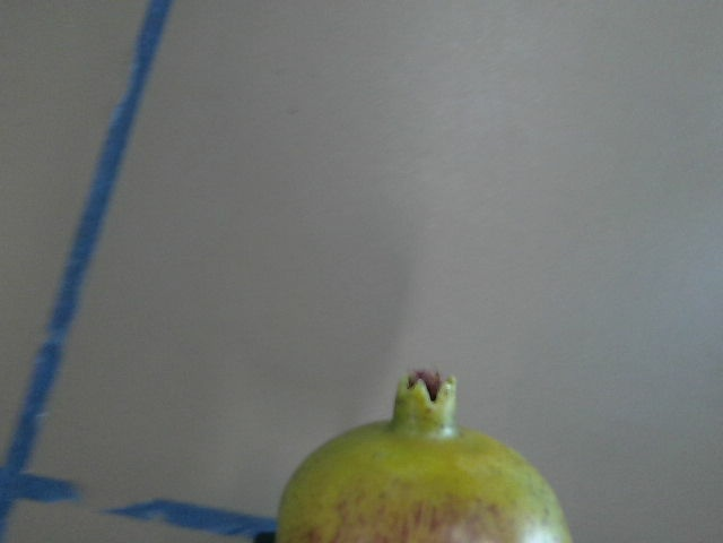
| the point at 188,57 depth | 25.1 cm |
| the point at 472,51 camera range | 27.6 cm |
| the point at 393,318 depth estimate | 25.4 cm |
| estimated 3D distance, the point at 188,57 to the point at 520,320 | 20.8 cm |
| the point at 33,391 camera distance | 22.5 cm |
